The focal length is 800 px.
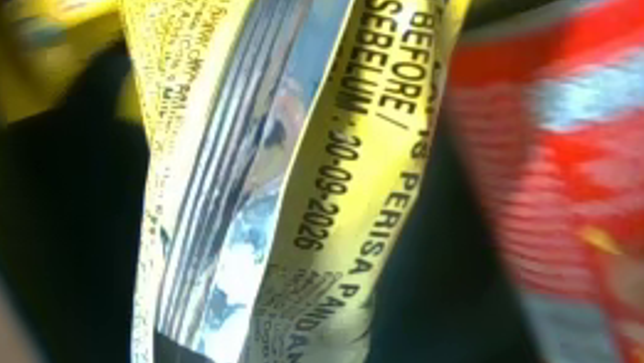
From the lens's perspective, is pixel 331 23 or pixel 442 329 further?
pixel 442 329

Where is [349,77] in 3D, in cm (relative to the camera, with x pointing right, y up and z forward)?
(0.3, 1.1, 9.2)

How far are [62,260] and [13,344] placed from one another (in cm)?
5.1

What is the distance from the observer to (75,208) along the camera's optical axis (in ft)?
0.72

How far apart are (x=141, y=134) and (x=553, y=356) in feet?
0.39

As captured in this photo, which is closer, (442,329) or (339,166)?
(339,166)

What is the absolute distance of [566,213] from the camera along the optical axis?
18.3cm

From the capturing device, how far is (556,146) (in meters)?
0.18

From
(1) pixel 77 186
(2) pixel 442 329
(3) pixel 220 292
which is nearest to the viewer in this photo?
(3) pixel 220 292

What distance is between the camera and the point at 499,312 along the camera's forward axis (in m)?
0.25

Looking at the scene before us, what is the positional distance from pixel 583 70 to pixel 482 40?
2.0cm

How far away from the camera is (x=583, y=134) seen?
6.86 inches

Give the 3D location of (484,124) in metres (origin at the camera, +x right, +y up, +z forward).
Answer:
(0.034, 0.012, 0.185)

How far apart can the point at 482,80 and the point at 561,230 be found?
3.7 cm

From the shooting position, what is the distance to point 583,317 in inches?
7.63

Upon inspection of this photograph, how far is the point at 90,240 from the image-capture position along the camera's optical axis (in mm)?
222

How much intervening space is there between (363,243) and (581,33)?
0.300ft

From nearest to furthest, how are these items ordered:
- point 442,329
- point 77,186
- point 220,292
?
point 220,292 → point 77,186 → point 442,329

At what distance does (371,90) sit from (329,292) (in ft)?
0.08

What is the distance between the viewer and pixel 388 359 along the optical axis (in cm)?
24.7

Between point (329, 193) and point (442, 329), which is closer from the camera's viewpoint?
point (329, 193)

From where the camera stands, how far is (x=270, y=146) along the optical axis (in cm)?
9.1

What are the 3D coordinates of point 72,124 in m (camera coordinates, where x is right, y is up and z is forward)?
(-0.069, 0.016, 0.214)
